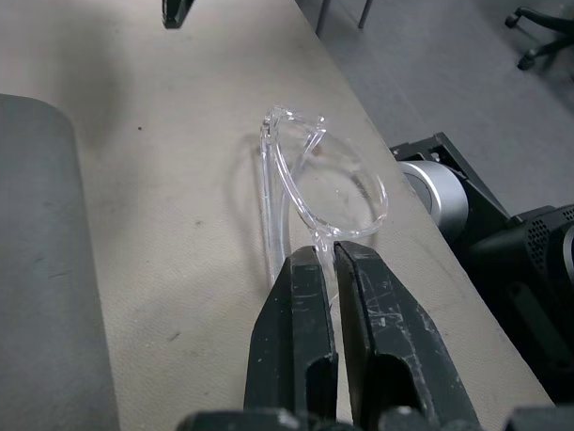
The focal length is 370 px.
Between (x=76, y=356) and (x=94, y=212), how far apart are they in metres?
0.05

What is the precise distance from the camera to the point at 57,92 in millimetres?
149

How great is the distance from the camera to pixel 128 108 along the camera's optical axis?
0.494 ft

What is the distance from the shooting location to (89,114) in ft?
0.48

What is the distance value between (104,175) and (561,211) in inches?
12.20

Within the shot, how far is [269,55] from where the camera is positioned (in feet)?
0.59

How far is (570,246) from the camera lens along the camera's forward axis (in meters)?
0.25

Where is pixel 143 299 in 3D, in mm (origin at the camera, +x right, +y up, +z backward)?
(-45, -26, -115)

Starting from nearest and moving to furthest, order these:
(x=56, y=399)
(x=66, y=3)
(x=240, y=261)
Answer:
(x=56, y=399) → (x=240, y=261) → (x=66, y=3)

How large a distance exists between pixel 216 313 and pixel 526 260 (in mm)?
240

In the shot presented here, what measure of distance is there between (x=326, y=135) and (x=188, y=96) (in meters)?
0.06

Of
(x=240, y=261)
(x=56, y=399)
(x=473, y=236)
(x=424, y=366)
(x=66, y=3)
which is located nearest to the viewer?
(x=424, y=366)

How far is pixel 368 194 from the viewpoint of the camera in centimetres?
14.7

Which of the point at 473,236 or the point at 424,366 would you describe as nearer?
the point at 424,366

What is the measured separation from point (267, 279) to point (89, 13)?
6.15 inches

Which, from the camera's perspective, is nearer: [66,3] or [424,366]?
[424,366]

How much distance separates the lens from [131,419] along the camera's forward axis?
0.10m

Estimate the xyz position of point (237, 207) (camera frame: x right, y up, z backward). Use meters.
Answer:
(-0.019, 0.003, -0.139)

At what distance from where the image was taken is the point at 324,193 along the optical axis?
0.458ft

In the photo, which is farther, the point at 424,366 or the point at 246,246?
the point at 246,246

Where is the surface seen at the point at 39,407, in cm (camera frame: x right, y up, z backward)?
(-6.0, -4.7, -8.9)

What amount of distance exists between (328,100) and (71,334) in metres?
0.14

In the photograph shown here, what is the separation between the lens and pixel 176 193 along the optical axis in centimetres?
13.6
